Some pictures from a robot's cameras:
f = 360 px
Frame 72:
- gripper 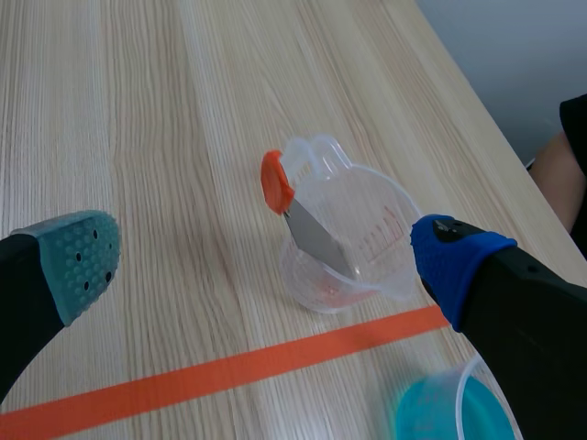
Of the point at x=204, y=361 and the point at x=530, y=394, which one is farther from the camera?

the point at x=204, y=361

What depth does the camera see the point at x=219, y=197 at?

30.8 centimetres

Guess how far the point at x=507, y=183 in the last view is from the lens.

43.5 centimetres

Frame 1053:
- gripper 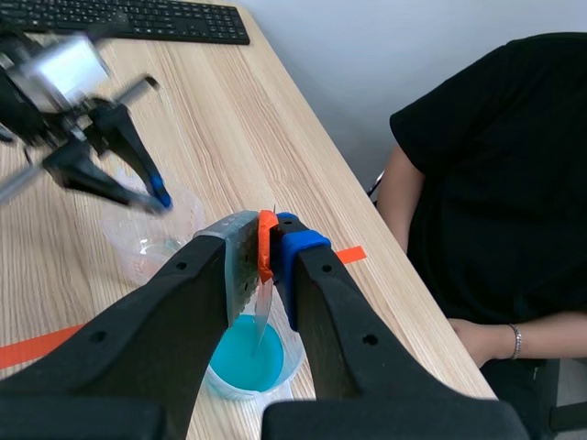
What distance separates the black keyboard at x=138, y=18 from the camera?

65.4 centimetres

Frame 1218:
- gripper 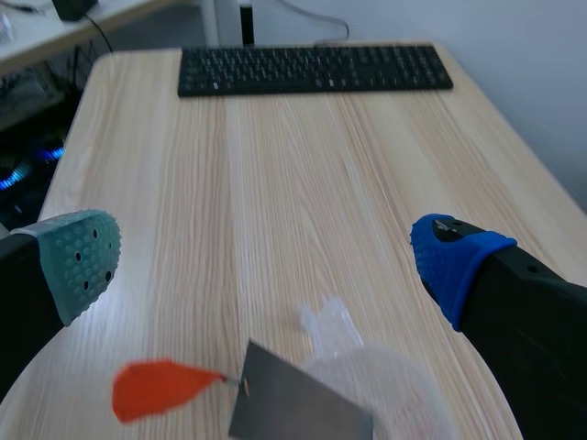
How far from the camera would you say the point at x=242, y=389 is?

27.8 centimetres

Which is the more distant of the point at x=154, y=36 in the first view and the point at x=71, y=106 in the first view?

the point at x=154, y=36 in the first view

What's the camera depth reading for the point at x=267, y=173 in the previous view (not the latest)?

53.9 centimetres

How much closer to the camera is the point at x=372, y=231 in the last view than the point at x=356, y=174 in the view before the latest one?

69.1 centimetres

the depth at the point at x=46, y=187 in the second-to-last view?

42.4 centimetres

